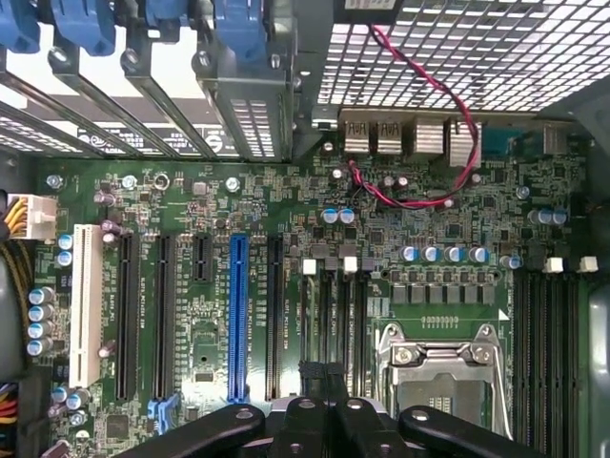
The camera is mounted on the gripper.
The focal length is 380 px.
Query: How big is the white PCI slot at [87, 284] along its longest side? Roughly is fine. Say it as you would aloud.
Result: Nine centimetres
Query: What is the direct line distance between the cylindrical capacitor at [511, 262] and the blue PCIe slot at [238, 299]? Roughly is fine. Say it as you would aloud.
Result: Sixteen centimetres
